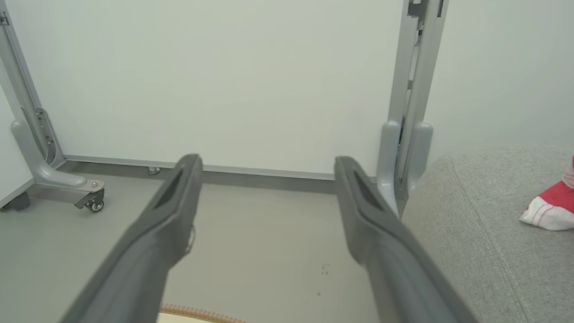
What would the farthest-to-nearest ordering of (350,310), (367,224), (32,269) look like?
(32,269)
(350,310)
(367,224)

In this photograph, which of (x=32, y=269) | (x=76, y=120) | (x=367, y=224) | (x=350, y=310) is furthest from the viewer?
(x=76, y=120)

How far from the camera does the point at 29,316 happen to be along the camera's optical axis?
61.5 centimetres

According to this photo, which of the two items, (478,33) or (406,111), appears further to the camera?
(406,111)

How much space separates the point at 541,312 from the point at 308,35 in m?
0.596

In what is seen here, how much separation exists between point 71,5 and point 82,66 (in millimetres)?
154

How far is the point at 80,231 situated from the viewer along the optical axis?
0.810 meters

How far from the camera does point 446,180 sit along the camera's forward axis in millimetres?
452

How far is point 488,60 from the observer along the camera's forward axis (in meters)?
0.686

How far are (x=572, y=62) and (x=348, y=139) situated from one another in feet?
1.500

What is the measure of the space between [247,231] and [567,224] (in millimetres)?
615

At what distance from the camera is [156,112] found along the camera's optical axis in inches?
33.45

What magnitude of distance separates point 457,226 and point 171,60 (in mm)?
679

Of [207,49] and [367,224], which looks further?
[207,49]

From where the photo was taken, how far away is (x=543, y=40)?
653 millimetres

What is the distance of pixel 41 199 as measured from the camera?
92.1 cm

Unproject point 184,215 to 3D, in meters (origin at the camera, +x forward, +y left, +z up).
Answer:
(0.088, 0.028, -0.015)

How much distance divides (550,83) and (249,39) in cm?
62.3

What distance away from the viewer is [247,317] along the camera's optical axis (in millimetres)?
625

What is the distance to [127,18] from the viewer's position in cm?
72.5

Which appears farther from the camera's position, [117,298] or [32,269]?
[32,269]

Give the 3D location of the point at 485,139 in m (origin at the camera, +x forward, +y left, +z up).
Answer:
(0.770, -0.436, 0.050)

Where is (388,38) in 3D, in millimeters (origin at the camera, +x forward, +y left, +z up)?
(691, -209, 254)
